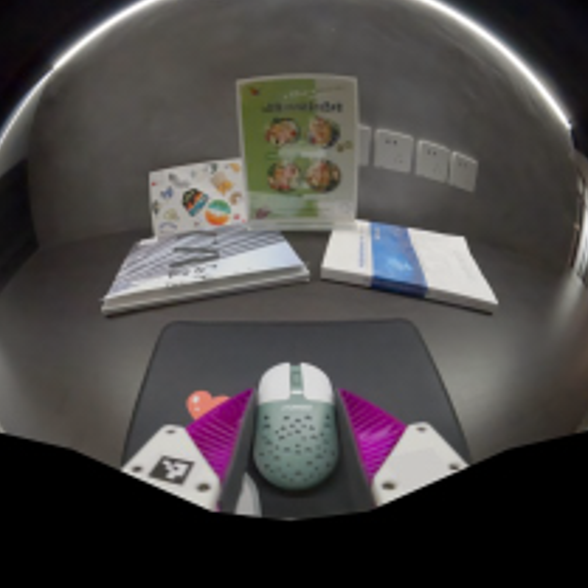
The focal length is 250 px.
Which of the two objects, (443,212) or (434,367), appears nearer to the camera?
(434,367)

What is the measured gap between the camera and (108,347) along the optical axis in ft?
0.741

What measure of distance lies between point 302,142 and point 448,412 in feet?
1.457

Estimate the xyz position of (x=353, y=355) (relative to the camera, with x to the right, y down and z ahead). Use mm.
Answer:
(59, 61, 236)

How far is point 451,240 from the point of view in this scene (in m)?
0.432

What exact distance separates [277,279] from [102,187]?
56.6 centimetres

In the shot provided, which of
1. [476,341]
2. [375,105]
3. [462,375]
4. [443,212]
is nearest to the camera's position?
[462,375]

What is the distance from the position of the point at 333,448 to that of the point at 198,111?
590 millimetres

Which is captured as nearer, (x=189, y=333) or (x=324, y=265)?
(x=189, y=333)

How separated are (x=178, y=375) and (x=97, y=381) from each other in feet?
0.347

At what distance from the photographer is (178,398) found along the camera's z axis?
187 mm

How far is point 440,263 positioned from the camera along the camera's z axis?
36.6cm

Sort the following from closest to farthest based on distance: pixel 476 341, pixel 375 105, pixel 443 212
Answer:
pixel 476 341 → pixel 375 105 → pixel 443 212

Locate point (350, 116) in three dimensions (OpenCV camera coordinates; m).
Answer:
(0.099, -0.309, 0.338)

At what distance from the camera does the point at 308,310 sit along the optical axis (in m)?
0.297

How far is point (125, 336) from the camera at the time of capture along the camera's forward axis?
0.245 meters

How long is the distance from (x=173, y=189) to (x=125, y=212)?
193 millimetres

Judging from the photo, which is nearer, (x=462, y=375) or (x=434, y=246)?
(x=462, y=375)

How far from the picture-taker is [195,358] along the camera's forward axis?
225mm

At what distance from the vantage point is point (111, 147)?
393mm

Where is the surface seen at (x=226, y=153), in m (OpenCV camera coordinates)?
(-0.141, -0.298, 0.445)

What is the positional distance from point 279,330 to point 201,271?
160mm

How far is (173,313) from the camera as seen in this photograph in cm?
28.4
